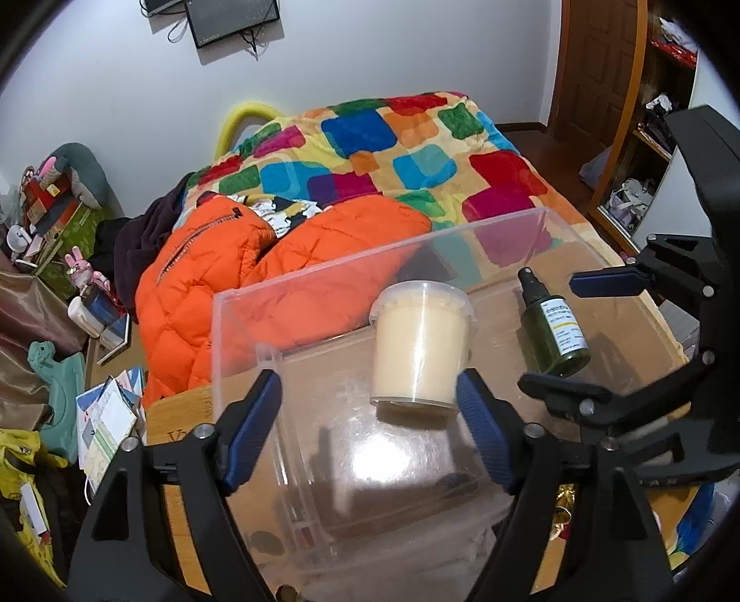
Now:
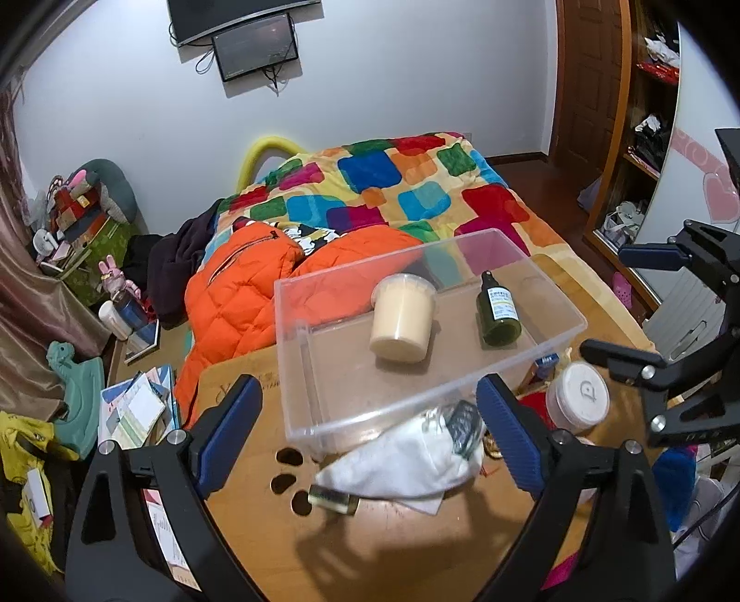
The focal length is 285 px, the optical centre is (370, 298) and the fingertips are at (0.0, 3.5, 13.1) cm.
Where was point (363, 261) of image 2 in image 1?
[354, 256]
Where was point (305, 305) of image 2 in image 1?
[272, 316]
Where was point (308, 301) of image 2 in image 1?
[277, 308]
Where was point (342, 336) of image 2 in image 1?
[328, 365]
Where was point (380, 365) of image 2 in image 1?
[385, 415]
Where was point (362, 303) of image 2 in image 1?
[356, 313]
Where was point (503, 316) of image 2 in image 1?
[572, 347]
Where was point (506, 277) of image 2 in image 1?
[544, 271]
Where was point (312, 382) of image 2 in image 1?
[284, 440]
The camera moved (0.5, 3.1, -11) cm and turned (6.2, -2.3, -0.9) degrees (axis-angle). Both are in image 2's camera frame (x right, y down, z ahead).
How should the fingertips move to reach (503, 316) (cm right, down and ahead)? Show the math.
In image 1: (572, 347)
Lens distortion: too large to triangulate
Estimated depth ≈ 24.5 cm
Right of the camera ≈ 12.4 cm
Down from the camera ≈ 1.6 cm
Offset = (right, down, depth) - fingertips = (12.4, 1.6, 24.5) - (0.0, 3.5, 13.1) = (12.4, -1.9, 11.4) cm
Between the fingers? no
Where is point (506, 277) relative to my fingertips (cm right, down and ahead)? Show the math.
In image 1: (544, 271)
Lens distortion: too large to triangulate
Estimated depth ≈ 30.2 cm
Right of the camera ≈ 15.8 cm
Down from the camera ≈ -2.5 cm
Offset = (right, down, depth) - fingertips = (15.8, -2.5, 30.2) - (0.0, 3.5, 13.1) = (15.8, -6.0, 17.1) cm
Between the fingers? no
